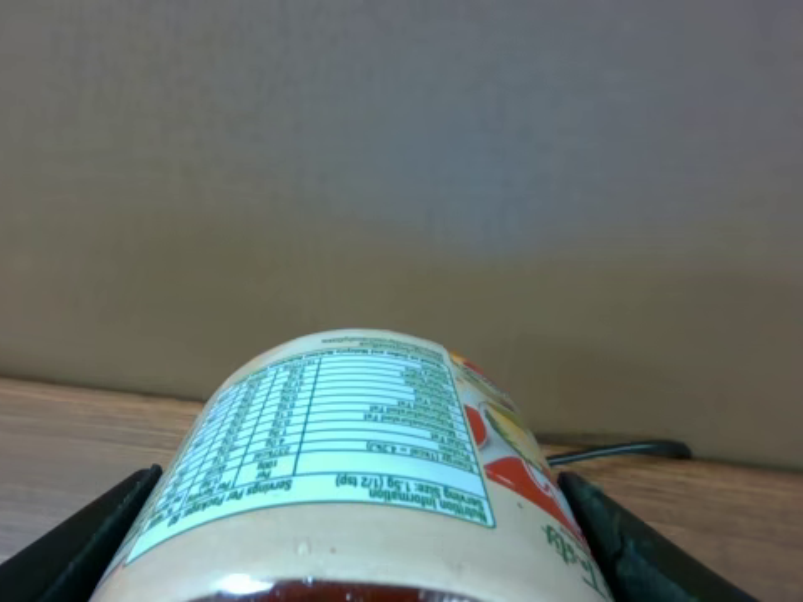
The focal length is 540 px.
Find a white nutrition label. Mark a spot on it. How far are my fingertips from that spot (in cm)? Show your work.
Where the fingertips would meet: at (357, 498), depth ≈ 9.5 cm
White nutrition label: at (335, 427), depth ≈ 7.1 cm
Ahead = object depth - fingertip depth = 7.1 - 9.5 = -2.4 cm
Right of the fingertips ≈ -0.3 cm
Down from the fingertips ≈ -1.8 cm
Straight-line distance = sqrt(ahead^2 + right^2 + down^2) = sqrt((-2.4)^2 + (-0.3)^2 + (-1.8)^2) = 3.0 cm
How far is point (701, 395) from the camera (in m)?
0.239
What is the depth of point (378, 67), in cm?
16.3
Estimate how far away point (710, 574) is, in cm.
6.1
